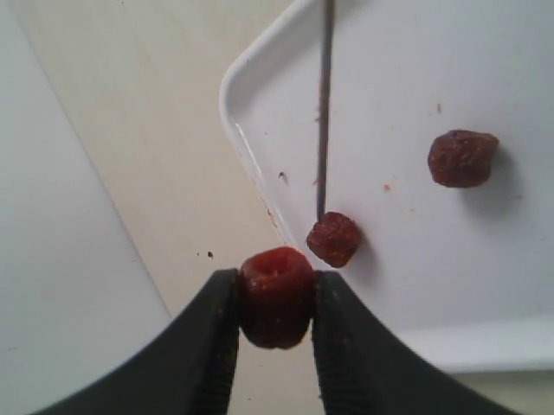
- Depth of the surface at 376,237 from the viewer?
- ~228 millimetres.
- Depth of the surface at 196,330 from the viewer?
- ~87 millimetres.
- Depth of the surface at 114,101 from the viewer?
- ~356 millimetres.
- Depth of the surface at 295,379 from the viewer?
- ~325 millimetres.
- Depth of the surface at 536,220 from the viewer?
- ~174 millimetres.
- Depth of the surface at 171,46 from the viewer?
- ~287 millimetres.
